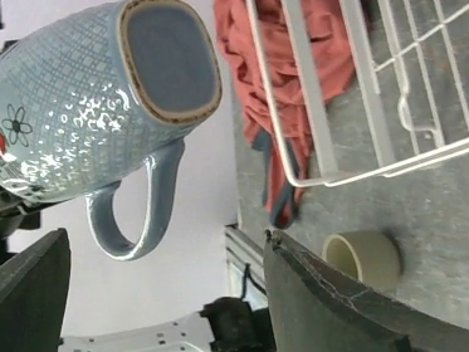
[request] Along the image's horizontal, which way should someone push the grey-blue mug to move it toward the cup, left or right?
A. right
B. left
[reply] A
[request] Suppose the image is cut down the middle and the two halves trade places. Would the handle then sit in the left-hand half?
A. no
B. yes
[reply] A
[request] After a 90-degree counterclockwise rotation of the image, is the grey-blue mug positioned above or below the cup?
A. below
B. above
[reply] A
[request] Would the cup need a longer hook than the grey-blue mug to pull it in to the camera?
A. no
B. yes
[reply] B
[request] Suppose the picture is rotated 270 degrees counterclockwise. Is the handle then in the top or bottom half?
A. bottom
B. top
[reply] B
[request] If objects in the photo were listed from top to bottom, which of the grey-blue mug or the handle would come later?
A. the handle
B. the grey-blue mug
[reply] A
